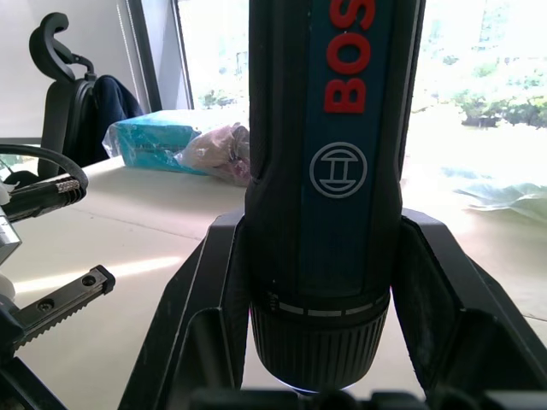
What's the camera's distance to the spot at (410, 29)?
~61 millimetres
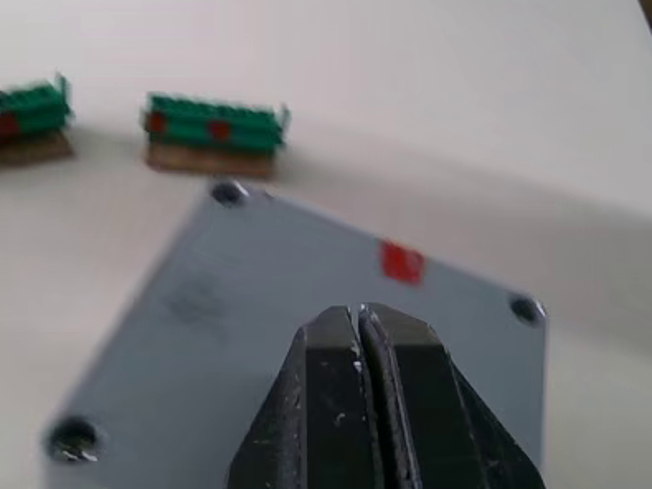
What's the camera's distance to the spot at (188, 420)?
~97 millimetres
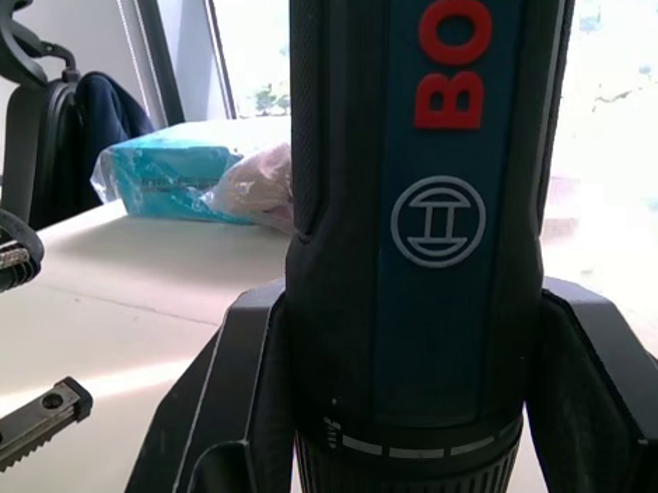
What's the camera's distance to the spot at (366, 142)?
~65 millimetres
